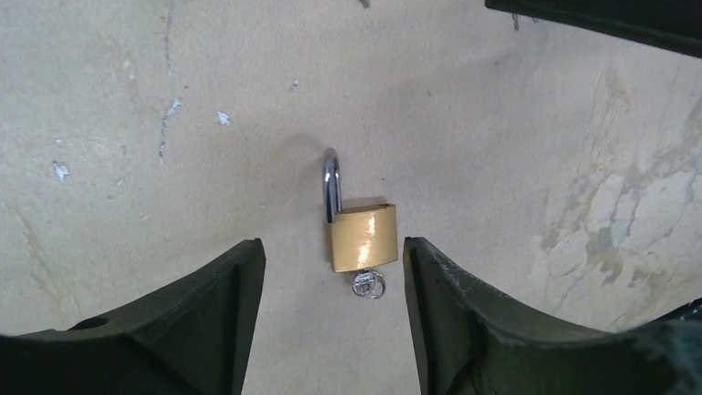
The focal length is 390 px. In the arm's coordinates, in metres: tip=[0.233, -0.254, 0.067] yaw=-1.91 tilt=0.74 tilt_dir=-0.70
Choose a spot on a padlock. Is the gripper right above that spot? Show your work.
Padlock: at (362, 226)
Going straight down, the gripper lands at: (306, 212)
Gap right in the image ≈ 0.027 m
Gap up in the image ≈ -0.006 m
Image right, in the arm's axes = (cos(yaw), sin(yaw)) = (cos(-1.91), sin(-1.91)) = (-0.333, -0.943)
Image up, in the arm's axes = (-sin(yaw), cos(yaw)) = (0.943, -0.333)
Move = gap right × image right + gap up × image up = 0.027 × (-0.333, -0.943) + (-0.006) × (0.943, -0.333) = (-0.015, -0.023) m
Goal = tip + move = (0.233, -0.254) + (-0.015, -0.023) = (0.218, -0.277) m
Distance to move = √((-0.015)² + (-0.023)²) = 0.027 m
Lined up (within 0.02 m)? 0.027 ≥ 0.02, so no
